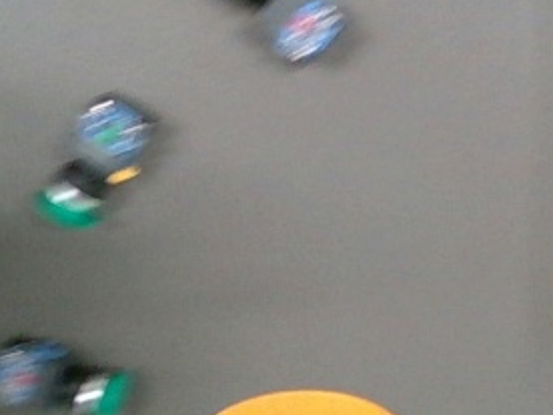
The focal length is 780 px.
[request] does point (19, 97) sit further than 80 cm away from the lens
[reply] no
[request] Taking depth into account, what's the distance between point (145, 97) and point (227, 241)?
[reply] approx. 10.4 cm
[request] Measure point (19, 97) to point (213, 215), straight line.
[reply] approx. 13.8 cm
